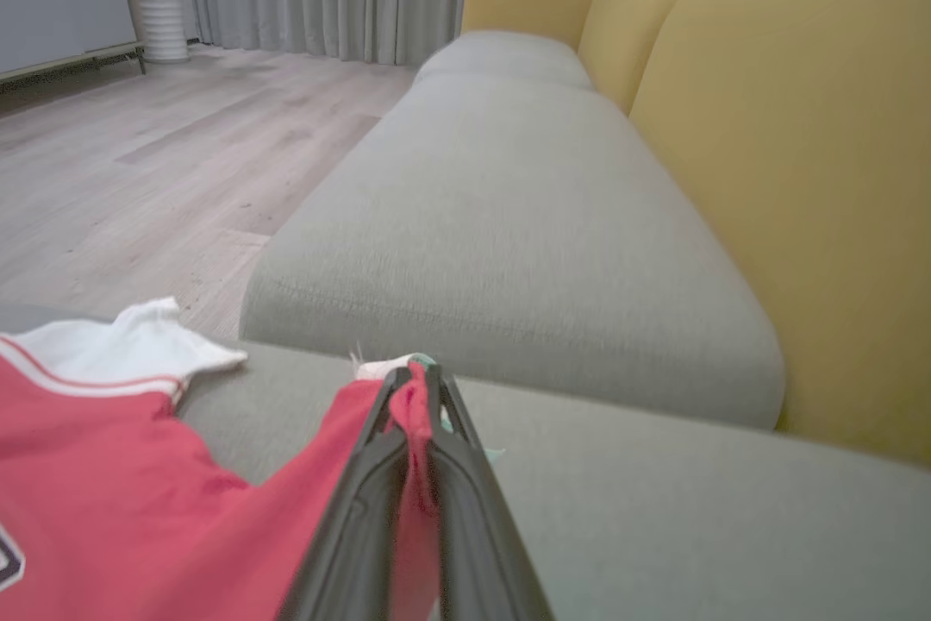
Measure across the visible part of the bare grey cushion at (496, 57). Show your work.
Real span: about 53.8 cm
Edge pixels: (433, 54), (579, 62)
Apparent span = sqrt((579 - 433)^2 + (62 - 54)^2) = 146 px
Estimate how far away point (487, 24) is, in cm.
206.1
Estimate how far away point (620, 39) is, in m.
1.274
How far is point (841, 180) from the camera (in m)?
0.411
